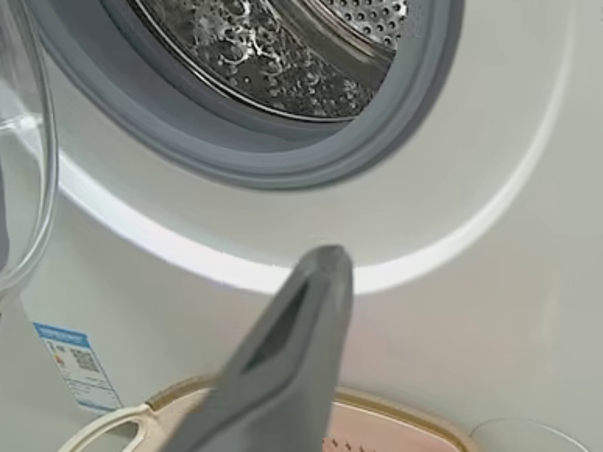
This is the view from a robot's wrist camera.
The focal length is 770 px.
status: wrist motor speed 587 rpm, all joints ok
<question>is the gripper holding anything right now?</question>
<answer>no, it doesn't look like the gripper is holding anything.</answer>
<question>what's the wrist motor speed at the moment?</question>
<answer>the wrist motor speed is 587 rpm.</answer>
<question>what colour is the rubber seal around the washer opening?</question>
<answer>grey</answer>
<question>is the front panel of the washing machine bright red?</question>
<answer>no, it's white</answer>
<question>closer one? the small blue label at (74, 367) / point (25, 381)</question>
<answer>the small blue label at (74, 367)</answer>
